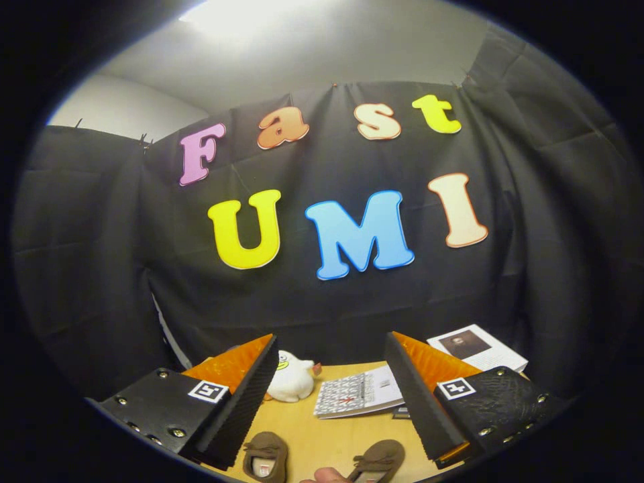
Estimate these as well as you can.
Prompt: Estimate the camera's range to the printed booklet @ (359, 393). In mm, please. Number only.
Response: 399

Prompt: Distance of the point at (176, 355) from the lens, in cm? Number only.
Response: 88.3

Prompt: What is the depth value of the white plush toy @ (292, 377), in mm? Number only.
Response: 471

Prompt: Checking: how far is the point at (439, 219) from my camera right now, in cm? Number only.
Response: 69.3

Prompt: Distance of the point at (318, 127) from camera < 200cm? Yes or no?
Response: yes

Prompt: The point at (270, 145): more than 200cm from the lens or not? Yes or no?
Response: no

